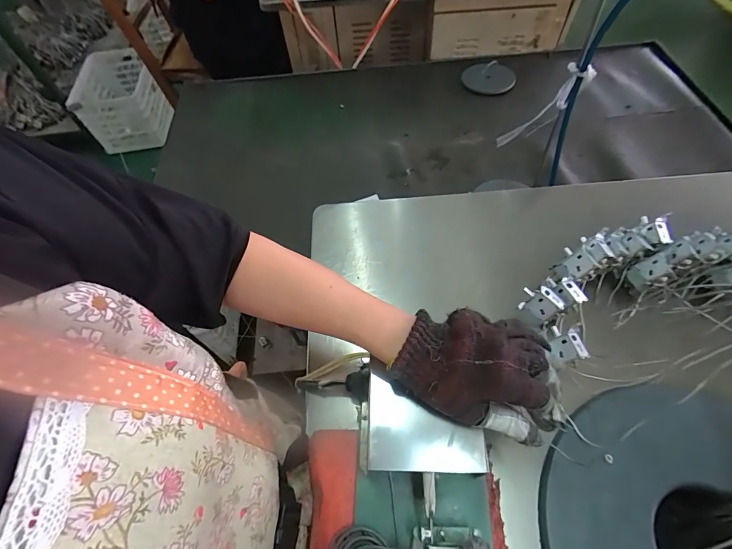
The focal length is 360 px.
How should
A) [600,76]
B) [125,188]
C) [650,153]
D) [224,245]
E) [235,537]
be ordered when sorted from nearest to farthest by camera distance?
[235,537], [125,188], [224,245], [650,153], [600,76]

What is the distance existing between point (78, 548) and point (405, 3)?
122.6cm

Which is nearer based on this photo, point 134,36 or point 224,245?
point 224,245

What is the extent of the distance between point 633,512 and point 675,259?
31.9 centimetres

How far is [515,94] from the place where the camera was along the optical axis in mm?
1067

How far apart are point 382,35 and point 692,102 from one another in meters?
0.924

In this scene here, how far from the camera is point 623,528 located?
1.126 feet

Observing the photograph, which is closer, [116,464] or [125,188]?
[116,464]

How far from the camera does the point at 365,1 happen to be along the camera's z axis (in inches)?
42.61

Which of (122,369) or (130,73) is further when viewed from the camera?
(130,73)

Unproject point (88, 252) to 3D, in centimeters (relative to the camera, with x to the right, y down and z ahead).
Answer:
(-16.2, -1.2, 21.7)

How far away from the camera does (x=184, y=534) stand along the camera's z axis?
181 mm

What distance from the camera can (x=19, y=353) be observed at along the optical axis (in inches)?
6.07

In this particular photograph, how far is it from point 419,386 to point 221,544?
179 mm

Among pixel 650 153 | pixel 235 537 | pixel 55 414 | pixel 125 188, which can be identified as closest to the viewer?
pixel 55 414

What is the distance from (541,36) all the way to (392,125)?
2.021 feet

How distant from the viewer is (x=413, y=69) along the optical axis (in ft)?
3.757

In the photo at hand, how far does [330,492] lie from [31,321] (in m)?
0.331

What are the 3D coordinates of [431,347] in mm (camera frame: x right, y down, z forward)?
(59, 66, 316)

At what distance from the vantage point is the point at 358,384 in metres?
0.418

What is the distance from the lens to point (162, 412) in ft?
0.635

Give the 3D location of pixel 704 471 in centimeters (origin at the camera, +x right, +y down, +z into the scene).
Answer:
(36.0, 21.0, 36.2)

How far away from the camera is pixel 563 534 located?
1.145 ft
